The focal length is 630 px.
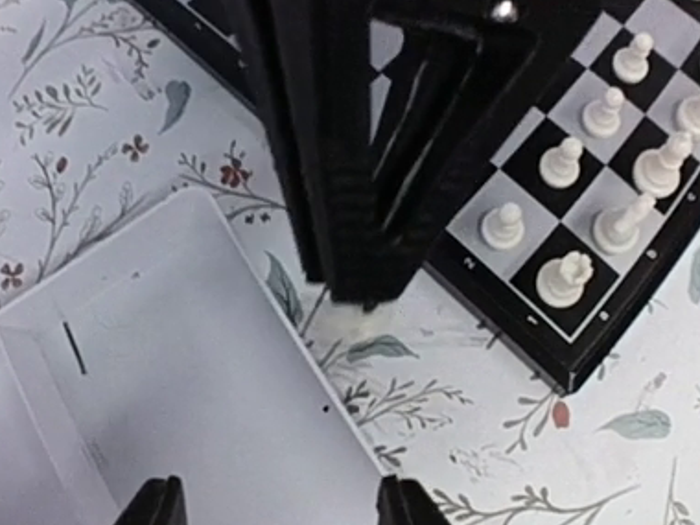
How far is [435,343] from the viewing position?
241 millimetres

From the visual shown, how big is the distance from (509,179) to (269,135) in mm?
138

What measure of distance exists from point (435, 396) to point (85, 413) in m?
0.141

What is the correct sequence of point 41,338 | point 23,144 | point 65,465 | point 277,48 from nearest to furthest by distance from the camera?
1. point 277,48
2. point 65,465
3. point 41,338
4. point 23,144

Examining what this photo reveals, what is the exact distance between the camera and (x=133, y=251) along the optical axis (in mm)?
246

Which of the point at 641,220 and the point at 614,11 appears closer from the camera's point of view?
the point at 641,220

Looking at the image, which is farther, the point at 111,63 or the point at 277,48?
the point at 111,63

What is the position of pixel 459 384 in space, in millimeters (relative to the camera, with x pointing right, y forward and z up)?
(42, 236, -47)

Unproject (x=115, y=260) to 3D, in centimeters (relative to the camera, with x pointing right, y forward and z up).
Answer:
(-9.5, 24.2, 0.0)

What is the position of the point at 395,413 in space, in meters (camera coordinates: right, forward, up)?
(0.018, 0.235, -0.057)

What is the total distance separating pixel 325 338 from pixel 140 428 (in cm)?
8.2

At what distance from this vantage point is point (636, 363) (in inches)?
9.15

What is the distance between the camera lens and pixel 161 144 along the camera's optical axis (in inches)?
10.64

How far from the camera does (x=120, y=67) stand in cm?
28.3

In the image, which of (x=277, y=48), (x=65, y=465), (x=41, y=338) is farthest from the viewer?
(x=41, y=338)

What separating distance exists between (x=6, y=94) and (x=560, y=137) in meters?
0.270

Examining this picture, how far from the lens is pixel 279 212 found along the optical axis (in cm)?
25.8

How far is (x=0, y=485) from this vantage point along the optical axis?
0.232 m

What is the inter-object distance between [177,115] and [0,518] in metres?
0.200

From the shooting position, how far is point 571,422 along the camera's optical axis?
0.229 meters

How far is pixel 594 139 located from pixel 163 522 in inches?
8.61

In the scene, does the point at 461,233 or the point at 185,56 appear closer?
the point at 461,233

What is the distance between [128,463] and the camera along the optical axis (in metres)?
0.233
